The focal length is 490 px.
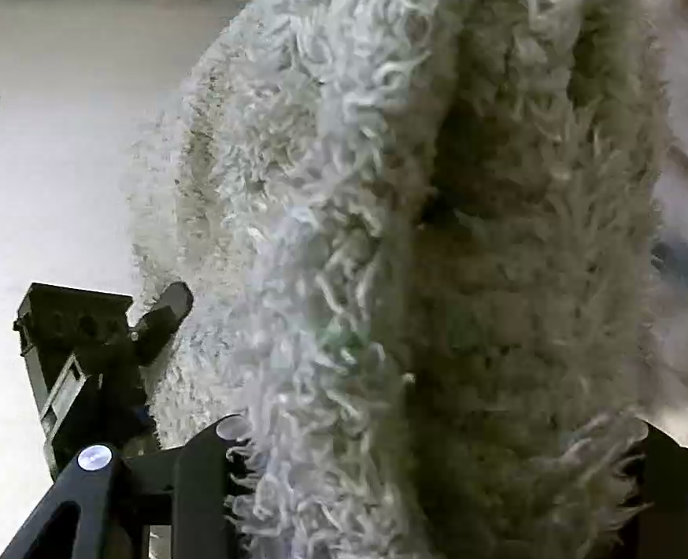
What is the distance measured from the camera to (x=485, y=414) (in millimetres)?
65

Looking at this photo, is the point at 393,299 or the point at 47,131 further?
the point at 47,131

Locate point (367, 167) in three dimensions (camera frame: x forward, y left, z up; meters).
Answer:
(0.060, -0.003, 0.014)

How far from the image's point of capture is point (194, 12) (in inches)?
76.96

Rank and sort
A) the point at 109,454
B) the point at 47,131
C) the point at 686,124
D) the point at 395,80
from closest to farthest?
the point at 395,80, the point at 109,454, the point at 686,124, the point at 47,131

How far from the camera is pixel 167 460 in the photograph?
84mm

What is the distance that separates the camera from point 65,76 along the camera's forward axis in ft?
5.988

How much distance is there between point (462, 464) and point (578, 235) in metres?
0.037

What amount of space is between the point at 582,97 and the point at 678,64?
143 mm

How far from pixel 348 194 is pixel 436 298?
1.9cm

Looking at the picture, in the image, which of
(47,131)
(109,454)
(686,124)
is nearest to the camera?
(109,454)

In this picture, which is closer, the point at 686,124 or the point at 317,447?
the point at 317,447

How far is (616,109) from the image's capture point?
0.060 meters

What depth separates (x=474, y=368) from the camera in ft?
0.215

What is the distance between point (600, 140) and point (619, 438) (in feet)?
0.148

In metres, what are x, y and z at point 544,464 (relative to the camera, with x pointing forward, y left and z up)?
(0.061, -0.027, -0.027)

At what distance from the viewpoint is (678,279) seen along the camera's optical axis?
0.545ft

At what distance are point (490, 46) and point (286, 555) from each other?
0.248 feet

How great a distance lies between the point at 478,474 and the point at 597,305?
30 millimetres

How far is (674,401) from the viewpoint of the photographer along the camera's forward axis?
0.567ft

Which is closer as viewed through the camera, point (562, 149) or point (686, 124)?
point (562, 149)

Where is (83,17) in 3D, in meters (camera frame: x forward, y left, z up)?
(1.748, 1.269, 1.114)

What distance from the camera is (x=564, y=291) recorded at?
6.3cm
